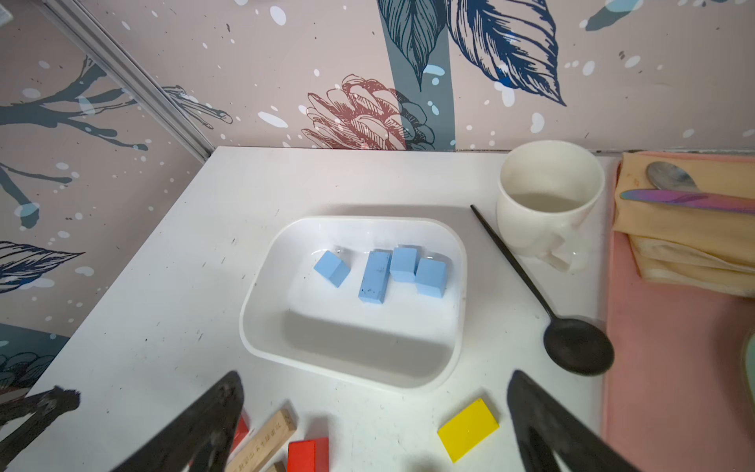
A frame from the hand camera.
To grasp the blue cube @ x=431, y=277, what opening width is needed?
0.034 m

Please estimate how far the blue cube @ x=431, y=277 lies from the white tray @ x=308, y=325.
0.169 m

